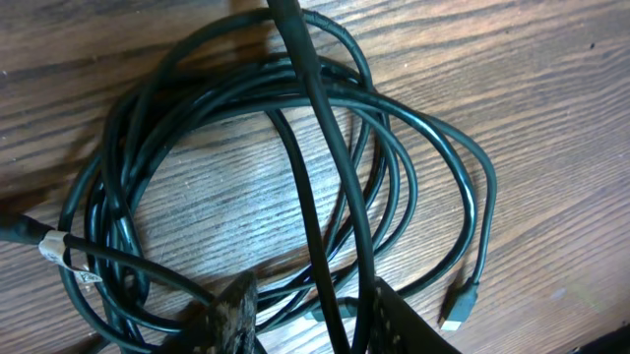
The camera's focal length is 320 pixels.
Give me the range from the camera to the surface at <520, 191>. (Unit: centimetres) Roughly is fine. Format: JSON
=> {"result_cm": 18}
Need the farther of the surface at <161, 210> and the surface at <327, 301> from the camera. Format: JSON
=> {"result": "surface at <161, 210>"}
What's the range from the camera to the surface at <449, 104> (centimetres)? Roughly is fine. Format: JSON
=> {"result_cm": 14}
Any idea how far the surface at <449, 104> is from the surface at <327, 301> (centimetres)? Roughly is fine. Format: JSON
=> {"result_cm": 10}
Distance of the surface at <582, 73> from the lens (centimetres)? Roughly is fine. Format: JSON
=> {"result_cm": 15}
How far from the surface at <520, 191> is the surface at <165, 256> (centimetres)? Roughly is fine. Format: JSON
=> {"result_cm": 19}
